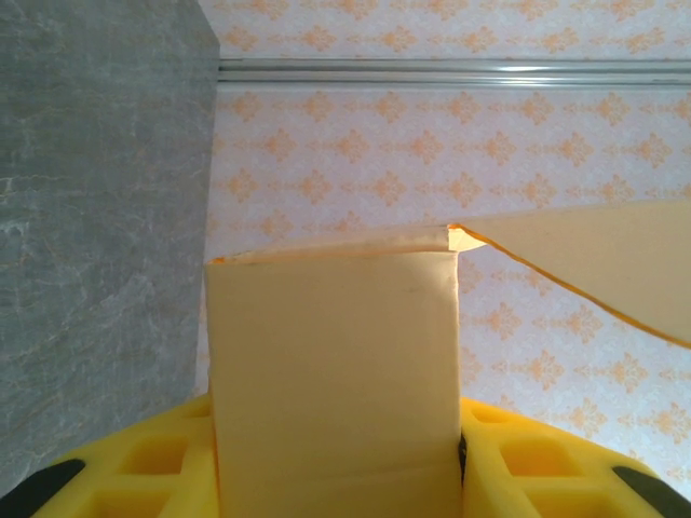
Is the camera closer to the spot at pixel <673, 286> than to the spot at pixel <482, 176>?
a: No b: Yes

b

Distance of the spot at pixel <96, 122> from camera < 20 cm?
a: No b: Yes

a

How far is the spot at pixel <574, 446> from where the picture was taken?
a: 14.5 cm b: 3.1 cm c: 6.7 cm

c

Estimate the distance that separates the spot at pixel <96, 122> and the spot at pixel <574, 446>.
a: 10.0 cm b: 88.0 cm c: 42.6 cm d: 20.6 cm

c

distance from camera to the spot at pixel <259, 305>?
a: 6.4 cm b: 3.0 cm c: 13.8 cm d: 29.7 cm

a

